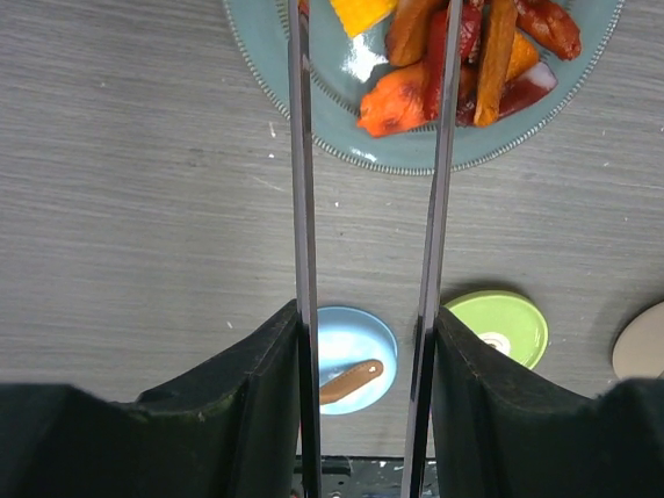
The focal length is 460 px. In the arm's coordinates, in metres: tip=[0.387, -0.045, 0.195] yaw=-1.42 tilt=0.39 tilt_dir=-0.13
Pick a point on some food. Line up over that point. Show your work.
Food: pixel (360, 5)
Going straight down, the gripper lands at: (340, 163)
Gap right in the picture ≈ 0.010 m
Gap up in the picture ≈ 0.087 m
Picture right, in the arm's axes = (cos(yaw), sin(yaw)) = (cos(-1.42), sin(-1.42)) = (0.150, -0.989)
Picture up, in the arm's axes = (-sin(yaw), cos(yaw)) = (0.989, 0.150)
Move = gap right × picture right + gap up × picture up = 0.010 × (0.150, -0.989) + 0.087 × (0.989, 0.150) = (0.088, 0.003) m
New position = tip + move = (0.387, -0.045) + (0.088, 0.003) = (0.475, -0.042) m
Length of the move = √(0.088² + 0.003²) = 0.088 m
Lined up to begin with (within 0.02 m)? 0.088 ≥ 0.02, so no
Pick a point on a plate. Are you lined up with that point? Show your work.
Plate: pixel (346, 66)
Going straight down, the gripper lands at: (340, 163)
Gap right in the picture ≈ 0.004 m
Gap up in the picture ≈ 0.056 m
Picture right, in the arm's axes = (cos(yaw), sin(yaw)) = (cos(-1.42), sin(-1.42)) = (0.150, -0.989)
Picture up, in the arm's axes = (-sin(yaw), cos(yaw)) = (0.989, 0.150)
Move = gap right × picture right + gap up × picture up = 0.004 × (0.150, -0.989) + 0.056 × (0.989, 0.150) = (0.056, 0.004) m
New position = tip + move = (0.387, -0.045) + (0.056, 0.004) = (0.443, -0.041) m
Length of the move = √(0.056² + 0.004²) = 0.056 m
Lined up (within 0.02 m)? 0.056 ≥ 0.02, so no
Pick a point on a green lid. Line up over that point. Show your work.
Green lid: pixel (499, 316)
Going straight down, the gripper lands at: (340, 163)
Gap right in the picture ≈ 0.129 m
Gap up in the picture ≈ -0.137 m
Picture right, in the arm's axes = (cos(yaw), sin(yaw)) = (cos(-1.42), sin(-1.42)) = (0.150, -0.989)
Picture up, in the arm's axes = (-sin(yaw), cos(yaw)) = (0.989, 0.150)
Move = gap right × picture right + gap up × picture up = 0.129 × (0.150, -0.989) + (-0.137) × (0.989, 0.150) = (-0.116, -0.148) m
New position = tip + move = (0.387, -0.045) + (-0.116, -0.148) = (0.271, -0.193) m
Length of the move = √((-0.116)² + (-0.148)²) = 0.188 m
Lined up to begin with (within 0.02 m)? 0.188 ≥ 0.02, so no
